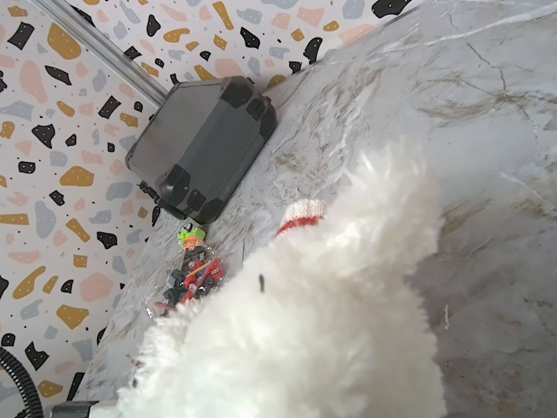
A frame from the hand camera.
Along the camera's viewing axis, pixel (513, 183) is 296 mm out.
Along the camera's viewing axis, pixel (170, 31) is 745 mm out.
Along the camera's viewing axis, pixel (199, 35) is 730 mm out.
